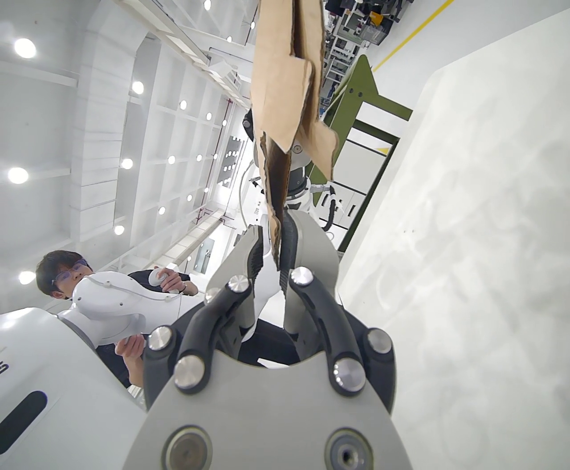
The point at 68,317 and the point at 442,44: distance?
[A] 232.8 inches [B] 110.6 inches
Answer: [B] 110.6 inches
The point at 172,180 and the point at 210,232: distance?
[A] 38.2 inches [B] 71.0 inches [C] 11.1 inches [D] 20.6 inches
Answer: [B] 71.0 inches
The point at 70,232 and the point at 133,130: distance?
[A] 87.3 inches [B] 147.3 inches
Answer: [A] 87.3 inches
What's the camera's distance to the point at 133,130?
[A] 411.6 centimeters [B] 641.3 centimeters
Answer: [A] 411.6 centimeters
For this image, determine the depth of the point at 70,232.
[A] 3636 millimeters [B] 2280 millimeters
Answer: [A] 3636 millimeters
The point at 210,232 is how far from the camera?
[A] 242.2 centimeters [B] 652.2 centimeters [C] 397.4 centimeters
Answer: [B] 652.2 centimeters
